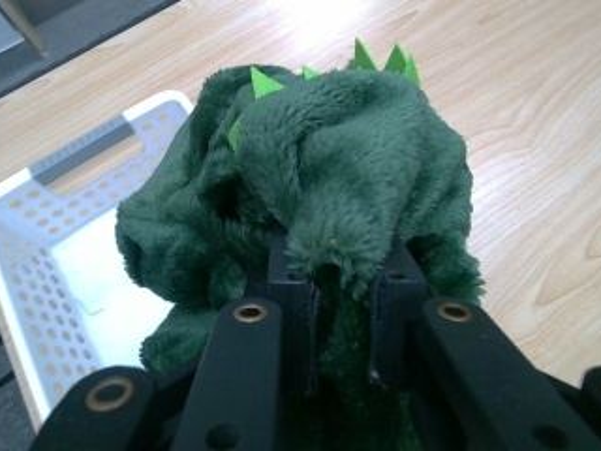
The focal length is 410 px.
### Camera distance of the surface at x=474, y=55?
0.40m

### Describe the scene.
A black two-fingered gripper is holding a fuzzy dark green plush item with bright green felt spikes. Behind it, a white perforated plastic basket sits on a light wood-grain surface.

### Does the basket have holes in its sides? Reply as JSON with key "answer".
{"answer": "yes"}

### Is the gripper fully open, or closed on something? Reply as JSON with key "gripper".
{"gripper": "closed on something"}

